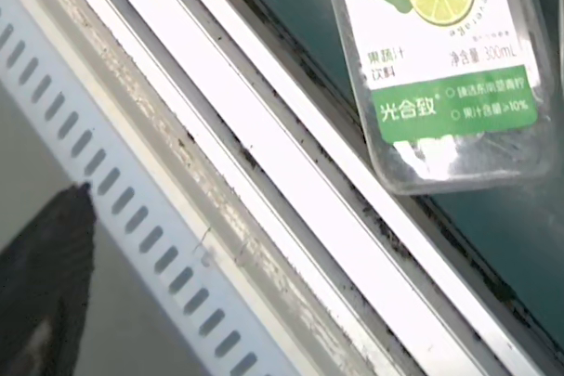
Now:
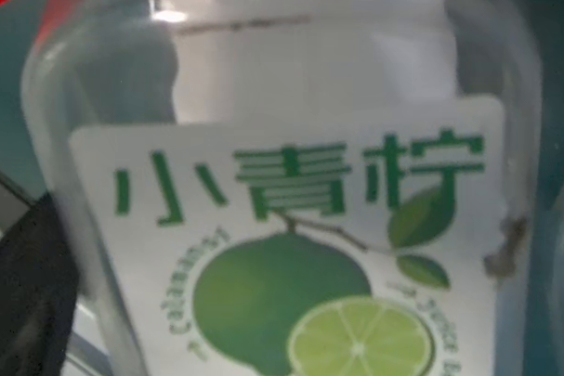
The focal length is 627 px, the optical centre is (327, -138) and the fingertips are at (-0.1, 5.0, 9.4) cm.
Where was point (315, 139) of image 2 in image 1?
out of view
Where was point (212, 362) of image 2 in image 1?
[376, 1]
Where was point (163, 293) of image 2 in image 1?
out of view
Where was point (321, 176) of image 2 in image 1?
out of view
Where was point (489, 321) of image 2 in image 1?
out of view
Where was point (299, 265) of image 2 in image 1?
out of view
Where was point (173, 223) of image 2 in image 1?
out of view
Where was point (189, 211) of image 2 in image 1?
out of view
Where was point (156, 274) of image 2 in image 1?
out of view
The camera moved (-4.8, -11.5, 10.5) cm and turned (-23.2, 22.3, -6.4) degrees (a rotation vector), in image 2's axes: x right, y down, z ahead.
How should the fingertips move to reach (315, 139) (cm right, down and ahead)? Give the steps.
Same point in image 1: out of view, so can't triangulate
Estimated depth ≈ 7.5 cm
Right of the camera ≈ -0.1 cm
Down from the camera ≈ 3.1 cm
From the fingertips = (right, down, depth) − fingertips = (-0.1, 3.1, 7.5) − (-0.1, 5.0, 9.4) = (0.0, -1.9, -1.9) cm
Between the fingers? no
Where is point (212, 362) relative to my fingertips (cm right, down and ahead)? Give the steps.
Same point in image 1: (376, 1)
Lens distortion: small
Without the rotation = (376, 1) rotated by (23.2, -22.3, 6.4) degrees = (121, -269)
Disparity in y = -269 − 362 = -631 px
Pixels from centre = -269 − (-138) = -131 px
Depth = (focal length × move down − pixels from centre × move ahead) ÷ disparity = (627 × (-11.5) − (-131) × 10.5) ÷ (-631) = (-7210.5 − (-1375.5)) ÷ (-631) = -5835 ÷ (-631) = 9.2 cm
Right of the camera ≈ -1.7 cm
Down from the camera ≈ 6.9 cm
From the fingertips = (right, down, depth) − fingertips = (-1.7, 6.9, 9.2) − (-0.1, 5.0, 9.4) = (-1.6, 1.9, -0.2) cm
Between the fingers? maybe
